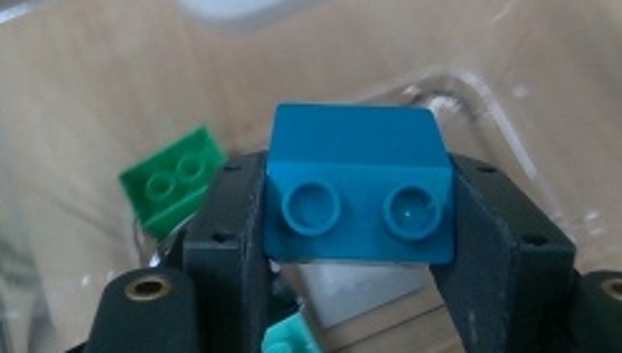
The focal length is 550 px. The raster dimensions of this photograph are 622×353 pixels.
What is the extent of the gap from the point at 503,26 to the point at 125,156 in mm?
216

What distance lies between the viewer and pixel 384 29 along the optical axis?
30.7 cm

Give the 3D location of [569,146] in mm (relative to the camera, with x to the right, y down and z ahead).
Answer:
(129, -15, 278)

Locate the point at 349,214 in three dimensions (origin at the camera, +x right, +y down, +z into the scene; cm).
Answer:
(0.7, 0.7, 9.8)

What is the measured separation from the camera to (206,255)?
0.07 meters

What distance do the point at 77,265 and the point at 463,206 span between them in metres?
0.23

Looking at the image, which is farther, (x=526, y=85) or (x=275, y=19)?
(x=275, y=19)

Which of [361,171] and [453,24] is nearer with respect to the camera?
[361,171]

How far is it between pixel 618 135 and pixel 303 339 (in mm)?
188

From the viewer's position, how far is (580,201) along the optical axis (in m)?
0.27

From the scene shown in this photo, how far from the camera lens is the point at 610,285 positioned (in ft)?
0.23

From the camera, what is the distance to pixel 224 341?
0.08 meters

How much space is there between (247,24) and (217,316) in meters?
0.26

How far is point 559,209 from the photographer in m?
0.27

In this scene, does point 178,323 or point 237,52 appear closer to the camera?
point 178,323

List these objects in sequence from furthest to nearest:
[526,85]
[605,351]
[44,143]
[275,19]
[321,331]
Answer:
[275,19], [526,85], [321,331], [44,143], [605,351]

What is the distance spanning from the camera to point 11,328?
0.521ft

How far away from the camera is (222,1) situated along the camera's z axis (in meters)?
0.31

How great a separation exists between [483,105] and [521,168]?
38mm

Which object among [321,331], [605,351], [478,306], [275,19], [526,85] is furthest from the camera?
[275,19]

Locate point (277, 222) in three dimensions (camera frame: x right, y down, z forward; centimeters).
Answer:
(-0.6, 0.8, 10.0)

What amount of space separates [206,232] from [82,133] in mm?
245

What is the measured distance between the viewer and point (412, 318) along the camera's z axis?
25.4 centimetres
